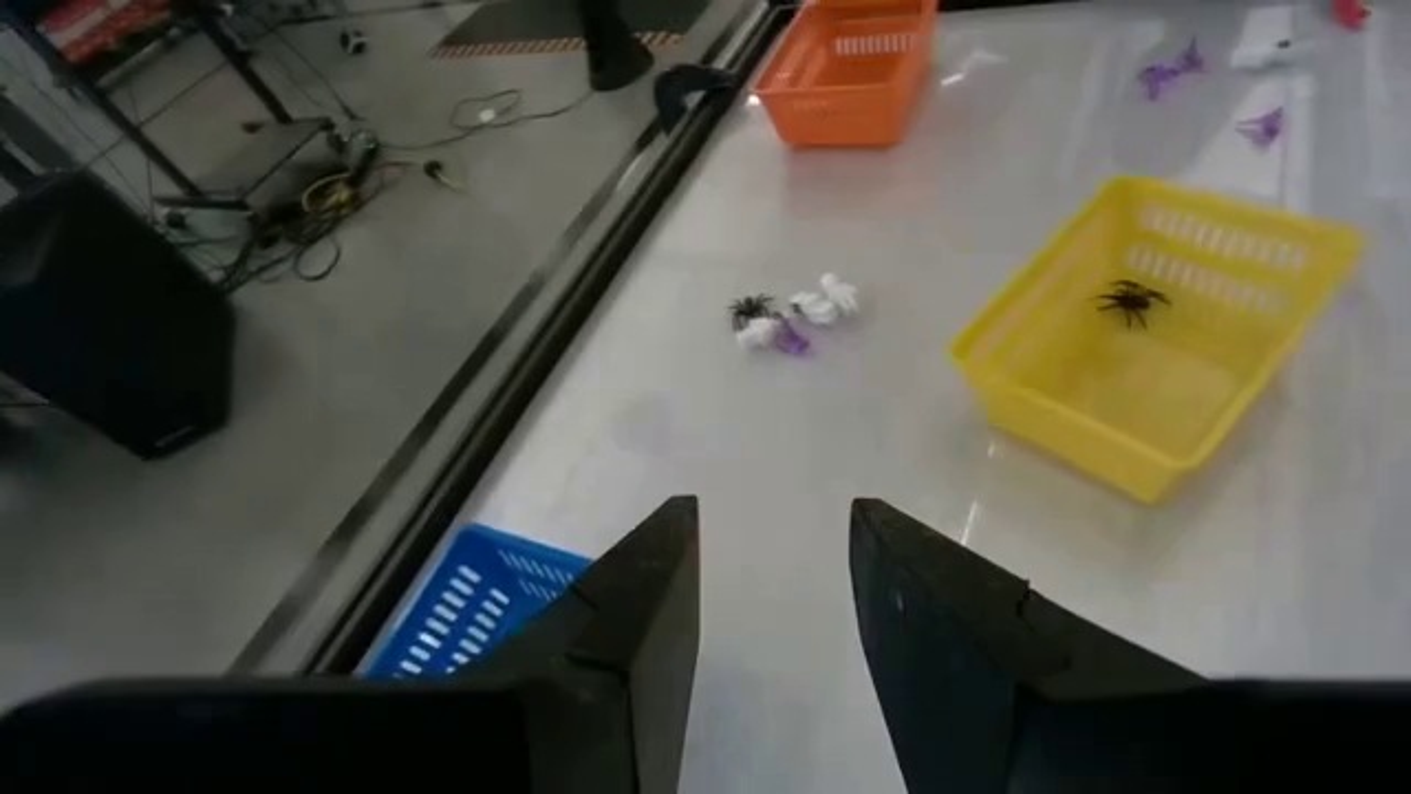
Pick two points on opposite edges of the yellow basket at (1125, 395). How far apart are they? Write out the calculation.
True size ≈ 15.1 cm
Edges: (1044, 446), (1237, 202)
Size in the image = √((1237 − 1044)² + (446 − 202)²) = 311 px
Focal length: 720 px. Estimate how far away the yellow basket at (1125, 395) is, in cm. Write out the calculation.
Depth = focal length × true size / size in the image = 720 × 15.1 / 311 = 35.0 cm
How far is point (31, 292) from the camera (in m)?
1.758
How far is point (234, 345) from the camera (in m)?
2.430
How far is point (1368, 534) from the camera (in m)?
0.285
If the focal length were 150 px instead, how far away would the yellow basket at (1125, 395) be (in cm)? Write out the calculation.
Depth = focal length × true size / size in the image = 150 × 15.1 / 311 = 7.3 cm
